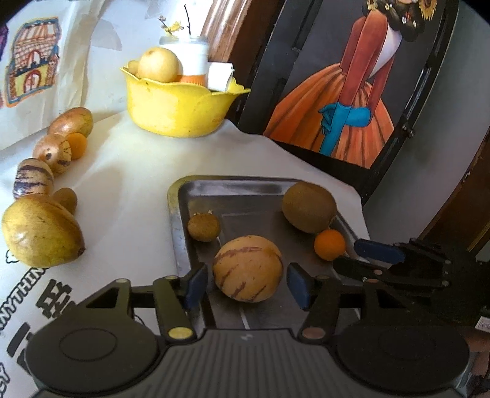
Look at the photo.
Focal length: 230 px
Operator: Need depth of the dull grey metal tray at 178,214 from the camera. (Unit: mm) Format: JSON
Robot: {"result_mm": 203}
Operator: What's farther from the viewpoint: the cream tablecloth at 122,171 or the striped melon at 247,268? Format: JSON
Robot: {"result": "cream tablecloth"}
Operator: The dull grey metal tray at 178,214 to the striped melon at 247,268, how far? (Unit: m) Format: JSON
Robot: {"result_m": 0.092}
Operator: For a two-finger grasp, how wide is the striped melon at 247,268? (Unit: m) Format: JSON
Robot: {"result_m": 0.050}
